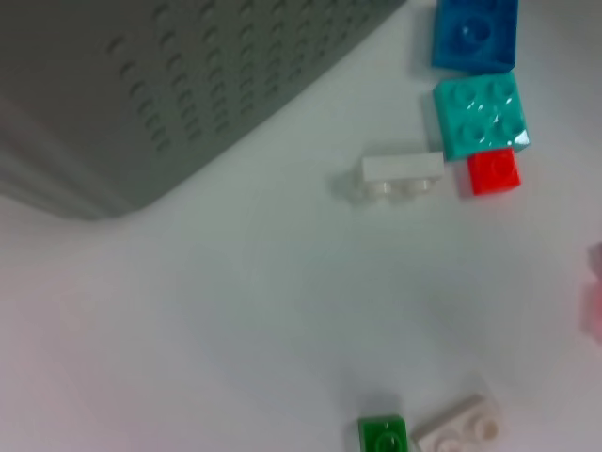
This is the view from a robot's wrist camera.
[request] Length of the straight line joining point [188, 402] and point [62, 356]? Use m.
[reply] 0.049 m.
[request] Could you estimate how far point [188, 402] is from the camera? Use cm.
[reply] 21.1 cm.
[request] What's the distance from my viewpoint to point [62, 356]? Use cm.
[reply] 21.0 cm.
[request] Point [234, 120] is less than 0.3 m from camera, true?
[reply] Yes.
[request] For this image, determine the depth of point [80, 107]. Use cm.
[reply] 11.6 cm.
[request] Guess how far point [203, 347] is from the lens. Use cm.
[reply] 21.5 cm.
